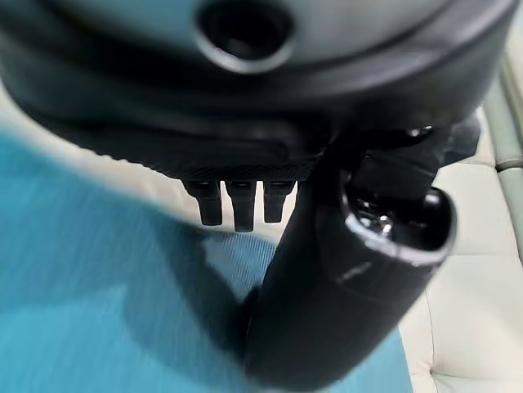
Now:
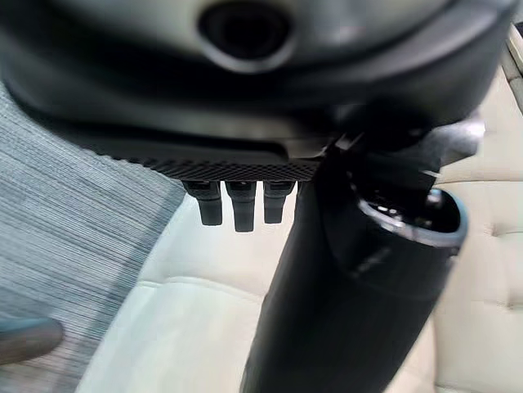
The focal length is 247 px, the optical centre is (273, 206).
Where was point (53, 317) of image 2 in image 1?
out of view
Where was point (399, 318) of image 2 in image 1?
on the gripper
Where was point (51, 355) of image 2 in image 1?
out of view
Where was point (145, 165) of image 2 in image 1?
on the gripper
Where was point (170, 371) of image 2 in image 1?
out of view
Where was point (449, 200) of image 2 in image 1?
on the gripper
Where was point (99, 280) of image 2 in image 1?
out of view
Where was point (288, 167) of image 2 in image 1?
on the gripper
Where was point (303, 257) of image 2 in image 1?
on the gripper
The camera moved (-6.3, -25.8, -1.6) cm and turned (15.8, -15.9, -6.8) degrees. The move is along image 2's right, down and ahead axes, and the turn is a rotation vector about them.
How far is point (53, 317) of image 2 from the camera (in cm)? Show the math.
In image 1: out of view, so can't triangulate
Depth by eye: about 50.9 cm
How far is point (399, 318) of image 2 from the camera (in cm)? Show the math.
In image 1: it moves with the camera, so can't triangulate
Depth by eye: about 6.5 cm
